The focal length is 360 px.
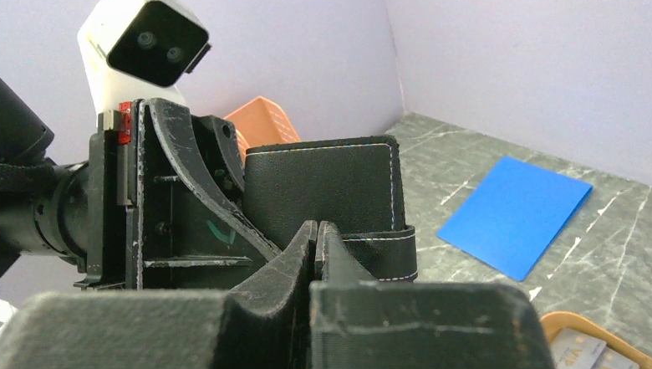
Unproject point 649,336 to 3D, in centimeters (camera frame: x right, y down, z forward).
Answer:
(40.4, 19.0, 43.7)

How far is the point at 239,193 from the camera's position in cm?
19.1

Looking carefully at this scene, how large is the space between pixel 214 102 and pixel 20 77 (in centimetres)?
27.5

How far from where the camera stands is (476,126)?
825 mm

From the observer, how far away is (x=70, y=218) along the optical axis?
18.7cm

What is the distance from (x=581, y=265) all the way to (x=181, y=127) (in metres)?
0.590

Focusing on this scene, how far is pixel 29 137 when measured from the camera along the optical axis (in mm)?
195

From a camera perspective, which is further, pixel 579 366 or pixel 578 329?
pixel 578 329

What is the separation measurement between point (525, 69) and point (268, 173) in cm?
65.4

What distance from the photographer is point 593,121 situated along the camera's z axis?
23.76 inches

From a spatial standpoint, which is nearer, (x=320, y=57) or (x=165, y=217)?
(x=165, y=217)

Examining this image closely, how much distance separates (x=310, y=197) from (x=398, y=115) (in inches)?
34.29

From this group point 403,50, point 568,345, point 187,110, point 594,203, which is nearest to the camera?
point 187,110

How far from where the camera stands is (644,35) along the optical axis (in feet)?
1.583

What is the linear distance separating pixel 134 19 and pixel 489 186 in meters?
0.650

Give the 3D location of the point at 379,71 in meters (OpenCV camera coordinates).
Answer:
(0.131, -0.277, 0.890)

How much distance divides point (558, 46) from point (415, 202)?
36.2 centimetres

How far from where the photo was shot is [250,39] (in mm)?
676

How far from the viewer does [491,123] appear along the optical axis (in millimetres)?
783

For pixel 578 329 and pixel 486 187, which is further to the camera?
pixel 486 187

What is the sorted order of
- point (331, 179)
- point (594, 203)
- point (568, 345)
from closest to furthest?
1. point (331, 179)
2. point (568, 345)
3. point (594, 203)

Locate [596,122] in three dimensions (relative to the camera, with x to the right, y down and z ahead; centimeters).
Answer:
(46.0, -10.5, 60.0)

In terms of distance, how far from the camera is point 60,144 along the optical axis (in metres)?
0.569
